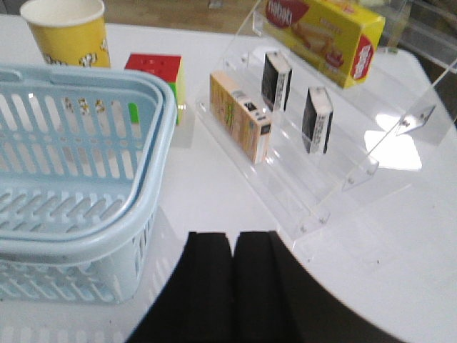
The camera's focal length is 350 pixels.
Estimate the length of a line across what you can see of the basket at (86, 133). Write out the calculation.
True span ≈ 24.7 cm
Opposite edges: (81, 301), (88, 68)
Span in pixels = √((88 − 81)² + (301 − 68)²) = 233 px
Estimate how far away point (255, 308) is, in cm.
8.1
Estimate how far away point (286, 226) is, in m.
0.48
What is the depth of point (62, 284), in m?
0.34
